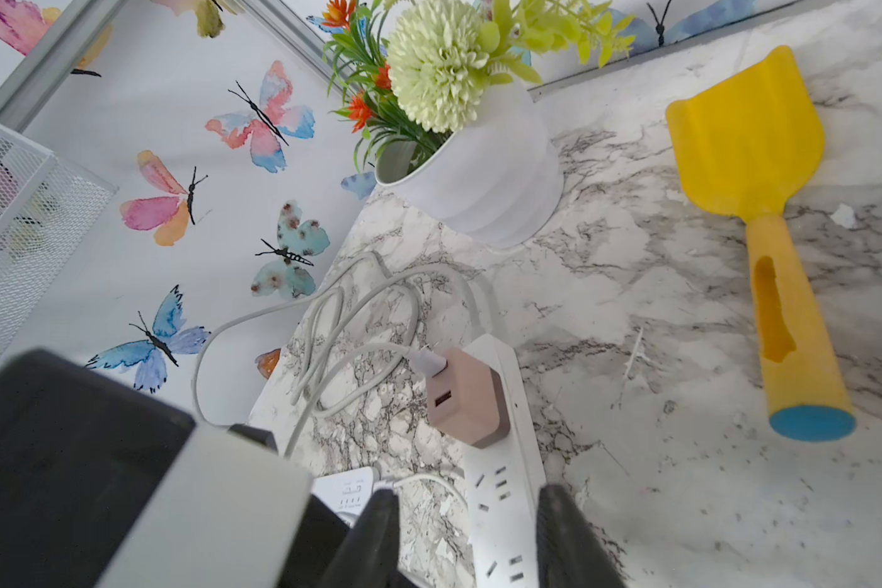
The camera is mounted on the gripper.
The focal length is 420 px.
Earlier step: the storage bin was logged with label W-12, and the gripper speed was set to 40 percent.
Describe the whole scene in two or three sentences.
A marble-patterned surface holds a white pot of artificial-looking flowers, a yellow shovel, and a white power strip with a pink charger plugged in. Pale cables lie coiled nearby, and the white wall behind is decorated with colourful butterflies. Dark gripper fingers show at the bottom edge of the photo.

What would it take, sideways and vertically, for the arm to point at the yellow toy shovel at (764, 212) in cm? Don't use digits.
right by sixteen centimetres; up by two centimetres

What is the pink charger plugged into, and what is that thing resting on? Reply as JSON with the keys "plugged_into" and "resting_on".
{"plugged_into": "white power strip", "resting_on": "marble-patterned surface"}

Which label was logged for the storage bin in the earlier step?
W-12

